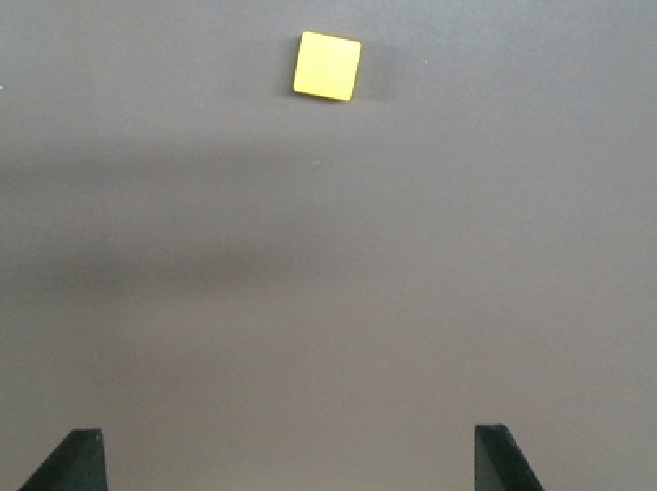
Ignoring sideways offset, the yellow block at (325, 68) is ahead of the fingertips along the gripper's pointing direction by 15.1 inches.
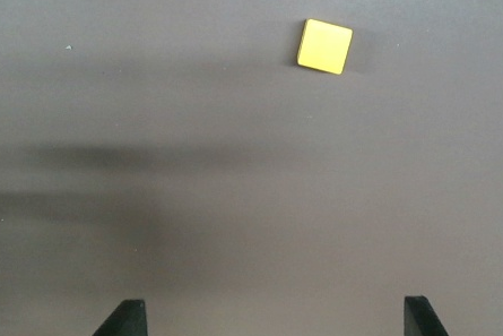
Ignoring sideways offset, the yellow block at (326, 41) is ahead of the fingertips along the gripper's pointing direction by 13.0 inches.
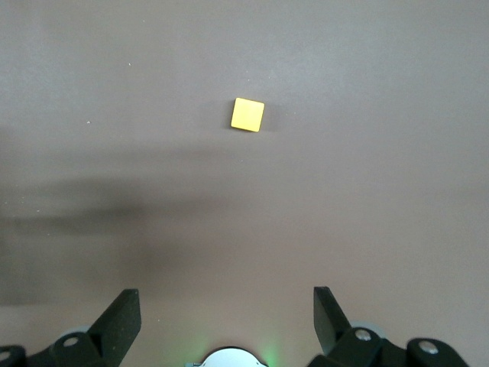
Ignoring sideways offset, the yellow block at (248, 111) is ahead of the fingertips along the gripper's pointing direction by 14.5 inches.
